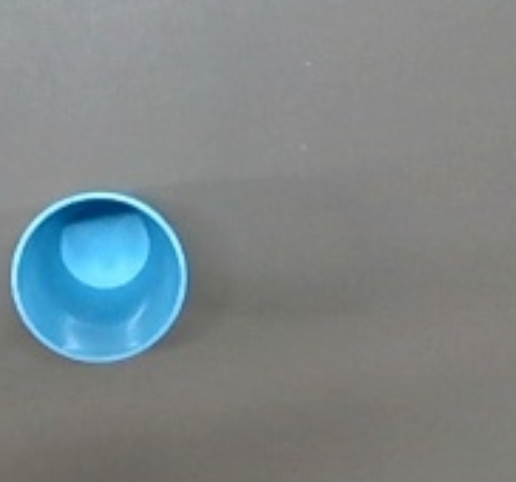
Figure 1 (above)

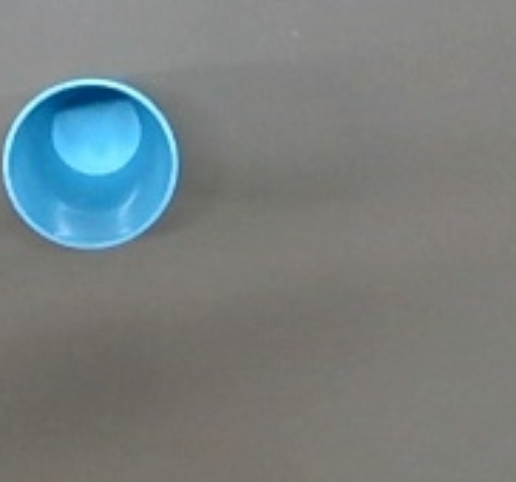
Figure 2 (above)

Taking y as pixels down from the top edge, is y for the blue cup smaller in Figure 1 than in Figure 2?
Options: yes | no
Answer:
no
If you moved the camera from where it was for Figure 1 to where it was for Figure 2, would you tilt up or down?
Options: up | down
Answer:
down
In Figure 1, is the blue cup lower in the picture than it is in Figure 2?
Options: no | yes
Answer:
yes
